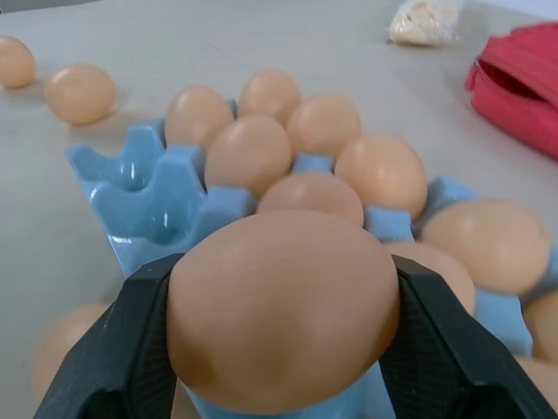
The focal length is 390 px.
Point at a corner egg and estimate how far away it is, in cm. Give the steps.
Pixel: (282, 287)
Opposite edges: (167, 312), (397, 312)
Span in the image = 397 − 167 = 230 px
Physical span ≈ 4.6 cm
Distance from the camera = focal length × physical span ÷ span in the image = 390 × 4.6 ÷ 230 = 7.8 cm
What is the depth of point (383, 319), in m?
0.07
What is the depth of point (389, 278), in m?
0.08
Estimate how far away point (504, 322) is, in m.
0.12
